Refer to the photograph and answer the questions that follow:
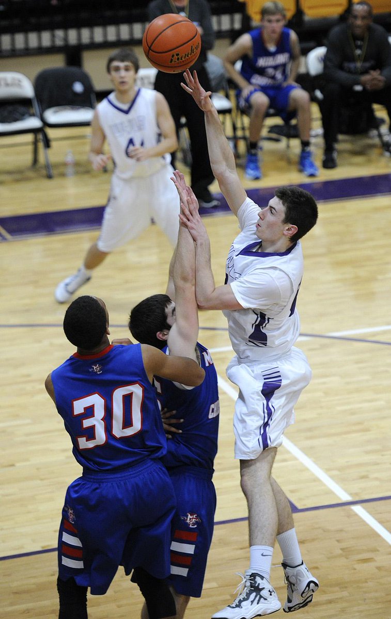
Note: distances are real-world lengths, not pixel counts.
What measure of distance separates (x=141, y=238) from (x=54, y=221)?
5.06ft

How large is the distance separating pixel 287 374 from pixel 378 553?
1291 mm

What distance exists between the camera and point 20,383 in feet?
39.2

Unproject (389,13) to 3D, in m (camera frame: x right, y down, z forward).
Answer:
(3.16, -4.83, 28.16)

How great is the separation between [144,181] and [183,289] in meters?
7.00

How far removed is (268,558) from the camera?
21.9ft

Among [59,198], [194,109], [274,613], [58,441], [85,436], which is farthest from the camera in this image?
[59,198]

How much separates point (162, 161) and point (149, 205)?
0.36 meters

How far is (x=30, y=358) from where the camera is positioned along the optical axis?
12703mm

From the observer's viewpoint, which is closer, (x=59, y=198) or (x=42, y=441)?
(x=42, y=441)

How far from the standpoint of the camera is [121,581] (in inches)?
314

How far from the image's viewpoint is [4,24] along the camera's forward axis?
28047mm

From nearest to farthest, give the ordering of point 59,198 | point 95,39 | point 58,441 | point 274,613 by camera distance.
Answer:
point 274,613
point 58,441
point 59,198
point 95,39

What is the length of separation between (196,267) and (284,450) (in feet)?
11.3

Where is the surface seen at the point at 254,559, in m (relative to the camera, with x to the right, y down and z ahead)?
(0.23, 0.96, 6.64)

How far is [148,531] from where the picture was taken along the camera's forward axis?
6.20 metres

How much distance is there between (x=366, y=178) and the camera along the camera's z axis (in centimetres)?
2109

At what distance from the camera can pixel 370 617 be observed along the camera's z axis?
7246 mm

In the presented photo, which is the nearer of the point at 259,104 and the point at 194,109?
the point at 194,109

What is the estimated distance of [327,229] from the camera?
58.3ft

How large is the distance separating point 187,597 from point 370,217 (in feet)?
39.6

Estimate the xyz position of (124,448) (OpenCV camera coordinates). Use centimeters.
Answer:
(-25, 49, 612)
